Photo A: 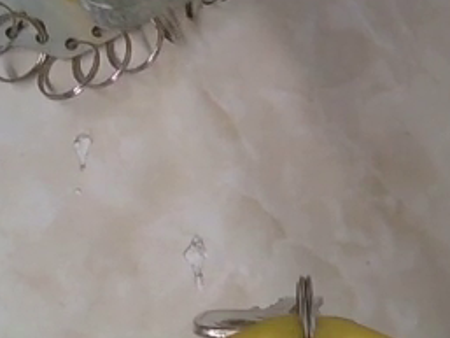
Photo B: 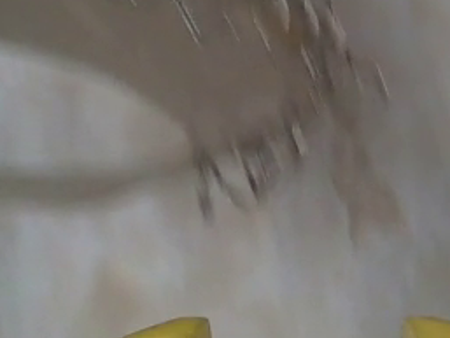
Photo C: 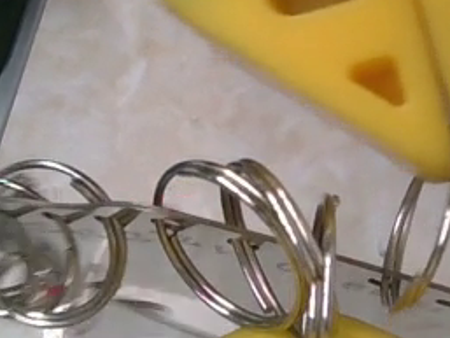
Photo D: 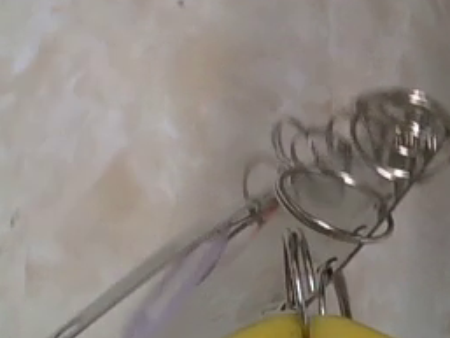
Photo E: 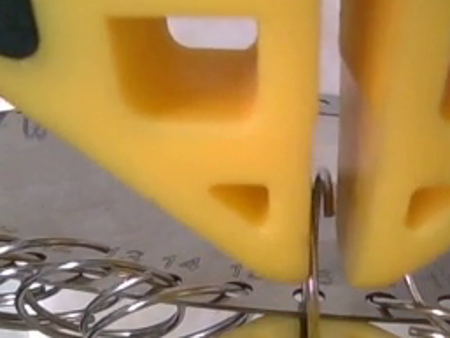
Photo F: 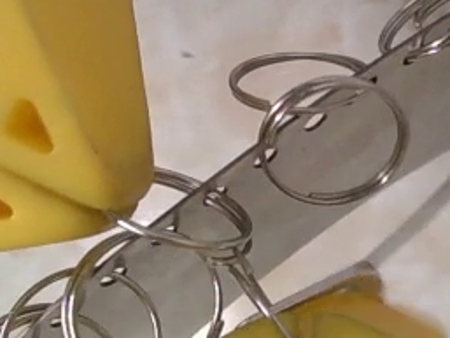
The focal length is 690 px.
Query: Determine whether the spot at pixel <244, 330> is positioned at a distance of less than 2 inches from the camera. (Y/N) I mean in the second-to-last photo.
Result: N.
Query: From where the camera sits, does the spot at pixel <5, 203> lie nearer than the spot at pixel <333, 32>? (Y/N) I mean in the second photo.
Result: Y.
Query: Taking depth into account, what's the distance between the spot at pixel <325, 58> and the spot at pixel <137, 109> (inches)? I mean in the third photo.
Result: The 3D distance between the spot at pixel <325, 58> and the spot at pixel <137, 109> comes to 10.7 inches.
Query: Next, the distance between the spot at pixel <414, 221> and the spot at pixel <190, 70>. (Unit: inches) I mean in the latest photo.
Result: From the spot at pixel <414, 221> to the spot at pixel <190, 70> it is 4.9 inches.
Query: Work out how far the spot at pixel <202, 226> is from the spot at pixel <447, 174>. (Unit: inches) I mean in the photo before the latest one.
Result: The actual distance between the spot at pixel <202, 226> and the spot at pixel <447, 174> is close to 0.8 inches.
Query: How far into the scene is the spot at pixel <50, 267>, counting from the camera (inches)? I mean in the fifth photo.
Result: From the lens, the spot at pixel <50, 267> is about 4.0 inches away.
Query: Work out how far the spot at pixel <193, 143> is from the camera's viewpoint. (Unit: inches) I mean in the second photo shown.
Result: The spot at pixel <193, 143> sits 12.3 inches from the camera.
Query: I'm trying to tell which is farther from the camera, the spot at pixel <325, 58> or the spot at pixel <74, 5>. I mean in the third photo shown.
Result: In terms of distance to the camera, between the spot at pixel <325, 58> and the spot at pixel <74, 5> the larger belongs to the spot at pixel <74, 5>.
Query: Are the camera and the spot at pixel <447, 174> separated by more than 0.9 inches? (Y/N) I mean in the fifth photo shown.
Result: Y.
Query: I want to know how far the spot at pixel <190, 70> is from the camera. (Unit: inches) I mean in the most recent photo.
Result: In camera coordinates, the spot at pixel <190, 70> has a depth of 12.6 inches.
